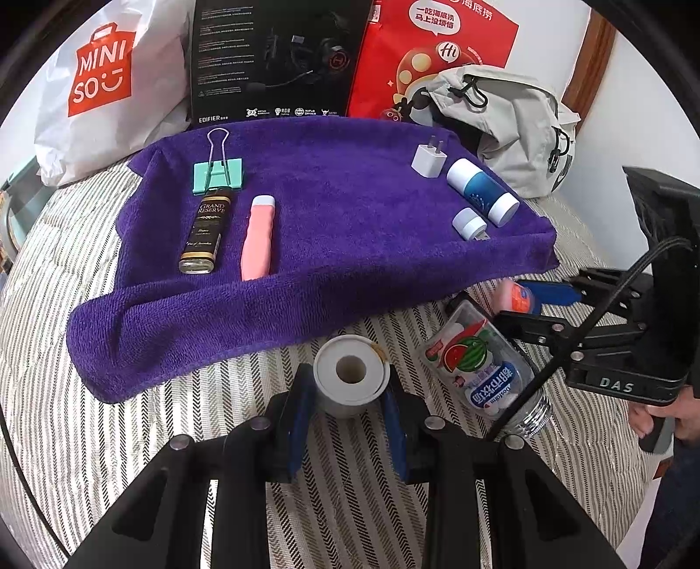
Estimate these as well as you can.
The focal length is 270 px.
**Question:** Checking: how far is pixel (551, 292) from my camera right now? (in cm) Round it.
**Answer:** about 16 centimeters

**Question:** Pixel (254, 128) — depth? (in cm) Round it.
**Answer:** about 21 centimeters

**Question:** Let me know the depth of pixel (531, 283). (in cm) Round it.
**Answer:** about 17 centimeters

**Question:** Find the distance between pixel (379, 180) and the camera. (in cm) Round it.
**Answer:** about 23 centimeters

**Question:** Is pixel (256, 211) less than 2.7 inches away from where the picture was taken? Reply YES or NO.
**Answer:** NO

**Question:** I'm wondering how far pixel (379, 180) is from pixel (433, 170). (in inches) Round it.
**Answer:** about 3 inches

